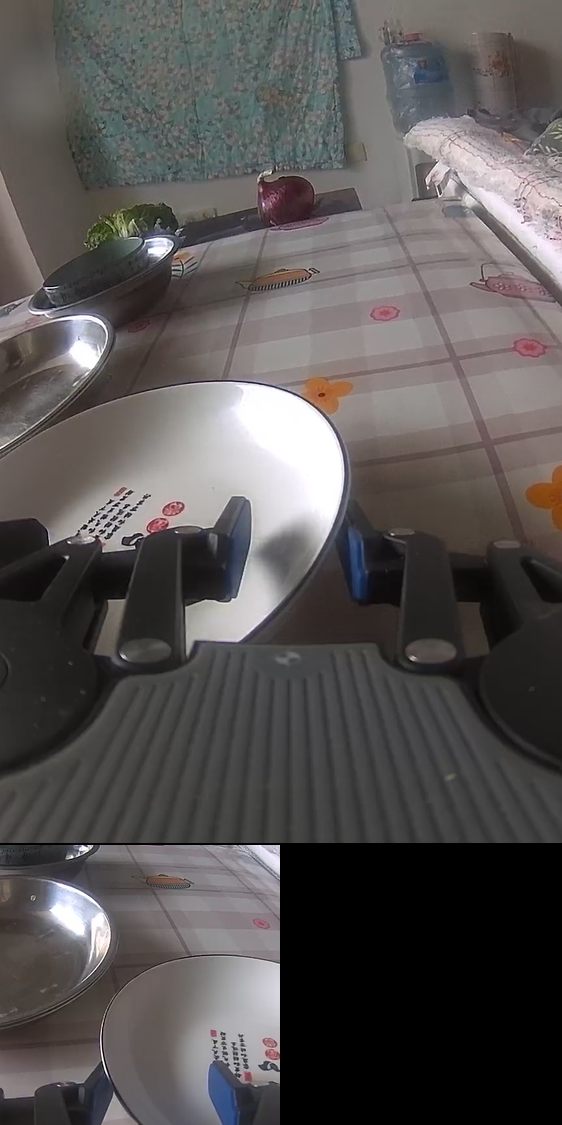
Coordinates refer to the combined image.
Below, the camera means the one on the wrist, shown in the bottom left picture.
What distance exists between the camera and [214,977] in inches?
8.65

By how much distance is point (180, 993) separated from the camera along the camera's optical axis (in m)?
0.21

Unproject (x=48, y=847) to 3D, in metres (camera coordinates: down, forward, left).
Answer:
(-0.148, 0.341, 0.101)

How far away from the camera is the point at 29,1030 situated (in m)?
0.22

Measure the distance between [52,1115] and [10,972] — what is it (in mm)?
202

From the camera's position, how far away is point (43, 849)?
0.34 meters

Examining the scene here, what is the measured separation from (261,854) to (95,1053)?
21.90 inches

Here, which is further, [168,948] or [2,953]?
[168,948]

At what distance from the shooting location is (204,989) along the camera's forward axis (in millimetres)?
216

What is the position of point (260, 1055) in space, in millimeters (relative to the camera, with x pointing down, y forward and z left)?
(43, 193, -72)

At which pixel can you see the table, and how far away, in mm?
(205, 905), 396 mm

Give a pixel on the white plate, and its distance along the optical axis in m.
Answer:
[233,1015], 0.212 m

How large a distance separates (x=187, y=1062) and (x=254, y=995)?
0.239 feet

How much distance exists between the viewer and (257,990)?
22.0cm

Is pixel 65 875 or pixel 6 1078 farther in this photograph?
pixel 65 875

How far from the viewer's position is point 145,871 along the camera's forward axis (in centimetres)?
46.0

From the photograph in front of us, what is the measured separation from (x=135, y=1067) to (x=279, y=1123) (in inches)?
3.57

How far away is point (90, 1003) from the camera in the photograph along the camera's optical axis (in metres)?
0.25

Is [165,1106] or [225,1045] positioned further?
[225,1045]
